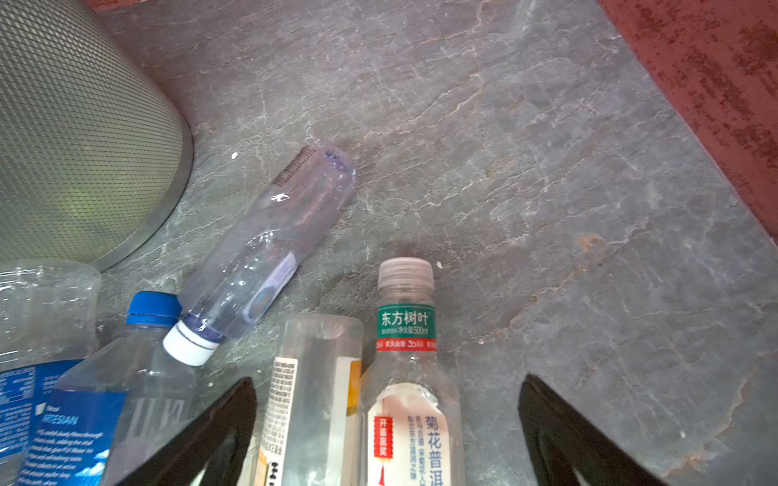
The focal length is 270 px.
If this photo were printed as a transparency, would the blue-labelled bottle seen at column 233, row 287 appear on the left or right when viewed face-up? -> Left
If the green-collared bottle seen at column 411, row 452 started tipping sideways toward the blue-labelled bottle seen at column 233, row 287, which side of the green-collared bottle seen at column 411, row 452, right or left as the camera sees it, would need a brace? -> Left
